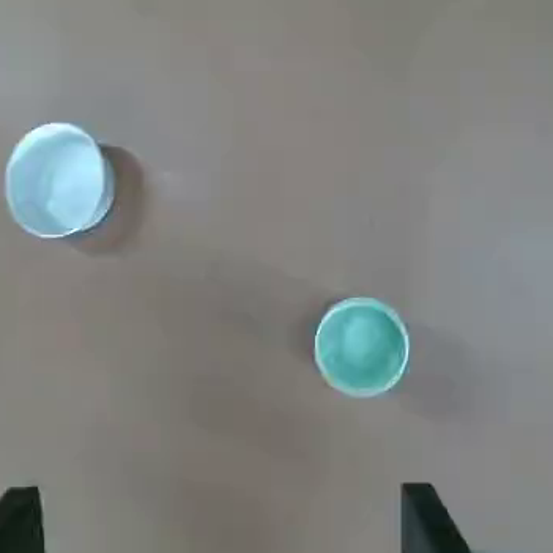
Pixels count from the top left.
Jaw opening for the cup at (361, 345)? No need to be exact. 8 centimeters
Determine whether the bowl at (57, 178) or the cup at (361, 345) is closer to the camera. the cup
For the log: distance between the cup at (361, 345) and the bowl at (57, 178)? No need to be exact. 38 centimeters
